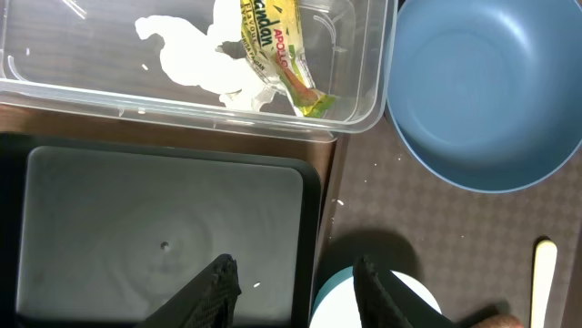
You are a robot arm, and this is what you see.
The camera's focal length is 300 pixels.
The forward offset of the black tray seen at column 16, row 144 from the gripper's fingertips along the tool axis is 15.2 cm.
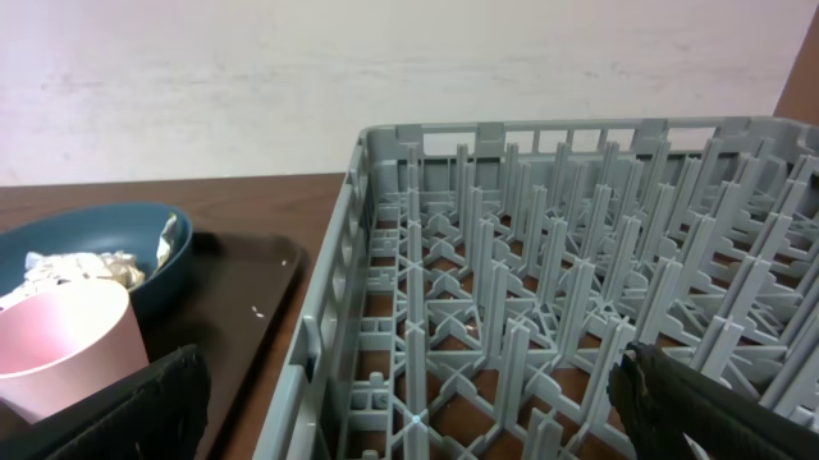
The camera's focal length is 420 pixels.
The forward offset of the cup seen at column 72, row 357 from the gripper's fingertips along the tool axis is 8.9 cm.
